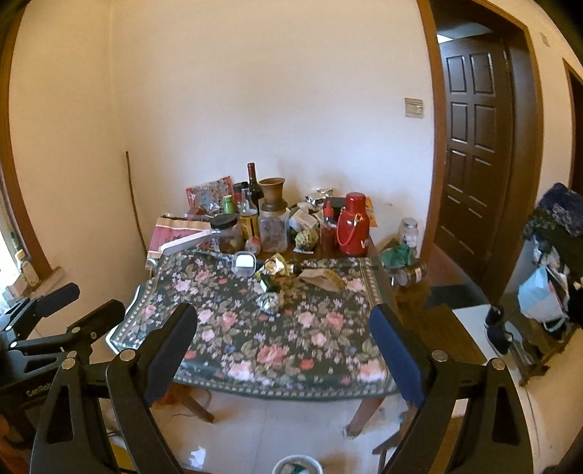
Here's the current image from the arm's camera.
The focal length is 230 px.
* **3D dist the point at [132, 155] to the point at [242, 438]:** 150.1 cm
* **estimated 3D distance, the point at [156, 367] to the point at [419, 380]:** 9.5 cm
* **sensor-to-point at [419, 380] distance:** 6.1 cm
